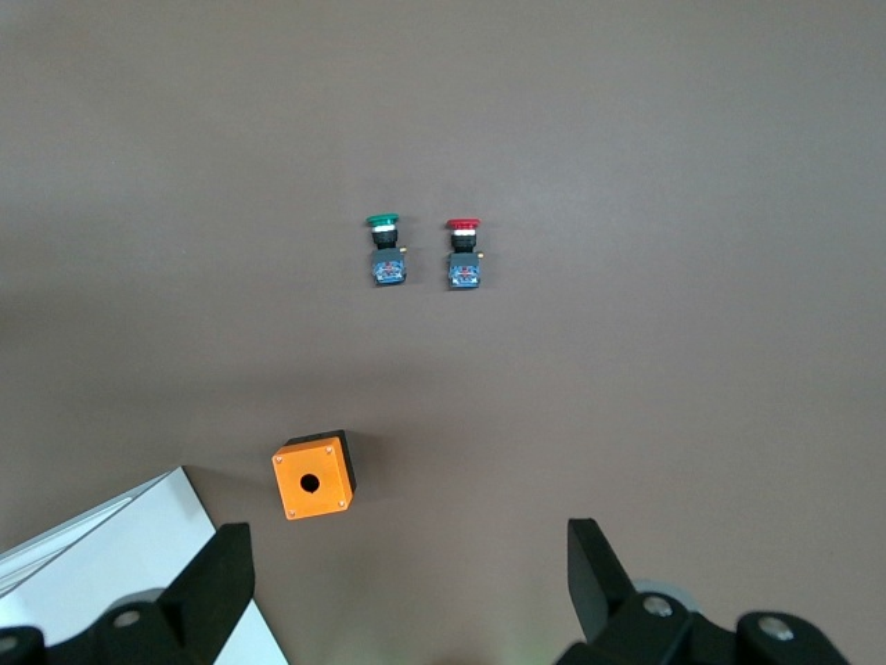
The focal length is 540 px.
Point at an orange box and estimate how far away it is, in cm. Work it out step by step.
Position in the image: (312, 467)
Endpoints: (307, 437), (322, 513)
Span in pixels = sqrt((322 - 307)^2 + (513 - 437)^2) = 77 px
Actual span: about 8.8 cm
Distance from the camera = focal length * actual span / span in pixels = 540 * 8.8 / 77 = 61.7 cm
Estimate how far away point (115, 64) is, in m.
0.616
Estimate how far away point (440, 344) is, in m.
0.646
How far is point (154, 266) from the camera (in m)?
0.643
